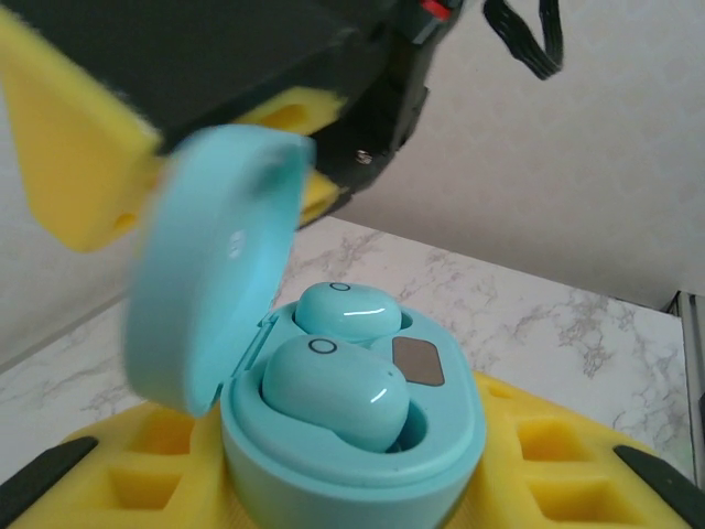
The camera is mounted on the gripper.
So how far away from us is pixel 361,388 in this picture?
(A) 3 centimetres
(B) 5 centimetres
(B) 5 centimetres
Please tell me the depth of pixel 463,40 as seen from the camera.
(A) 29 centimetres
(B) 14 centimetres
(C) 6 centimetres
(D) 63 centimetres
(D) 63 centimetres
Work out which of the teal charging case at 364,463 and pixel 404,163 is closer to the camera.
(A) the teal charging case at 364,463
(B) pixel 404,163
(A) the teal charging case at 364,463
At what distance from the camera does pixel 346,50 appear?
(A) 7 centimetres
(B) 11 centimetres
(A) 7 centimetres
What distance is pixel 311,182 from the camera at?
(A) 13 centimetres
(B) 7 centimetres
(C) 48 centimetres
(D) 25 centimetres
(A) 13 centimetres
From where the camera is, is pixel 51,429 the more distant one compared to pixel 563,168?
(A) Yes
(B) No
(B) No
